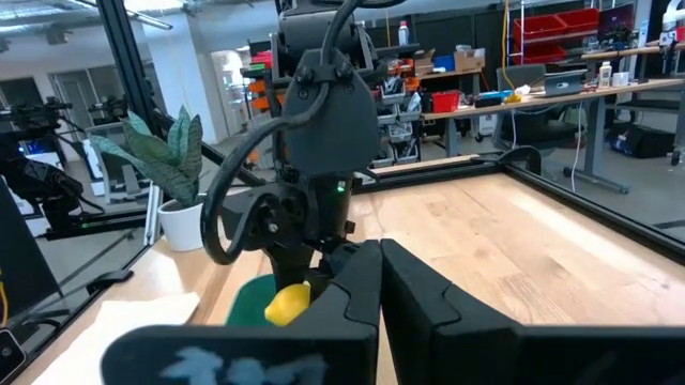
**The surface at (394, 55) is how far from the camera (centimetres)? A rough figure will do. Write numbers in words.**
two hundred twenty-nine centimetres

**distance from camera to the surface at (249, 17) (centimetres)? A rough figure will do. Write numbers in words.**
four hundred forty centimetres

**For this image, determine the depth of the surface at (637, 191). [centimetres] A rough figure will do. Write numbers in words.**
two hundred thirty-three centimetres

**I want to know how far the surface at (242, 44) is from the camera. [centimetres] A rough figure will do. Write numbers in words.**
four hundred forty-six centimetres

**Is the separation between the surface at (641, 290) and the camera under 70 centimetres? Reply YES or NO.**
YES

